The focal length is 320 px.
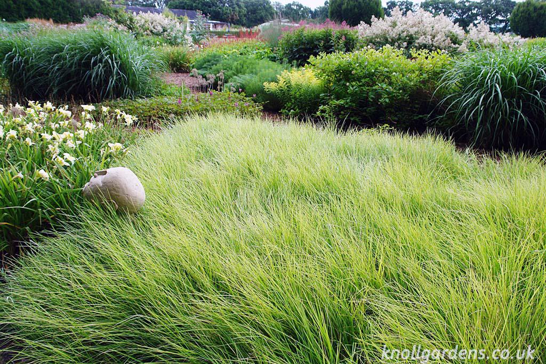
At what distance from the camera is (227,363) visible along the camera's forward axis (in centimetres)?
102

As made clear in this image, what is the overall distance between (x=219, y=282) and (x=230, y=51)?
10.4 m

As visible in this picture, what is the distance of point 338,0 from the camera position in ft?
47.3

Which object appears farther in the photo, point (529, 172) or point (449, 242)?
point (529, 172)

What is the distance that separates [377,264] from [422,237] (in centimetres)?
24

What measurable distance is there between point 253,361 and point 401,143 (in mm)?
2423

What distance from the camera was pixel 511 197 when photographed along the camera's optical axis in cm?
174

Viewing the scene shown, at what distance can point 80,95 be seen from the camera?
4902 millimetres

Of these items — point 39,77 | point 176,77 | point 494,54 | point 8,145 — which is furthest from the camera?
point 176,77

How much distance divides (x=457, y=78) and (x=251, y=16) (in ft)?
136

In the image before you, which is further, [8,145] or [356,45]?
[356,45]

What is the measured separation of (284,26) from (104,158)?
1102cm

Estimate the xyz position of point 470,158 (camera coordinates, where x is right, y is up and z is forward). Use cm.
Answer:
(164, 19, 269)

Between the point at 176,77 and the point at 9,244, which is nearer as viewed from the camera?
the point at 9,244

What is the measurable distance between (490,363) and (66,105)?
3063mm

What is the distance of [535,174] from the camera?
220cm

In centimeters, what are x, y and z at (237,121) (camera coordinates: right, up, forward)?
(-37, 62, 334)

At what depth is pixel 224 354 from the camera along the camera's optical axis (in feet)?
3.47

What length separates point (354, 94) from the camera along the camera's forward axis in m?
4.49

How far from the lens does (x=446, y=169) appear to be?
2.53 m

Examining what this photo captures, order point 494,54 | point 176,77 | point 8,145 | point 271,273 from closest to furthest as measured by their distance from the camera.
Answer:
1. point 271,273
2. point 8,145
3. point 494,54
4. point 176,77

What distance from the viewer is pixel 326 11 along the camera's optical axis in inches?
1150

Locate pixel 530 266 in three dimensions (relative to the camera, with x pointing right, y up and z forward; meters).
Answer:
(0.97, -0.32, 1.22)
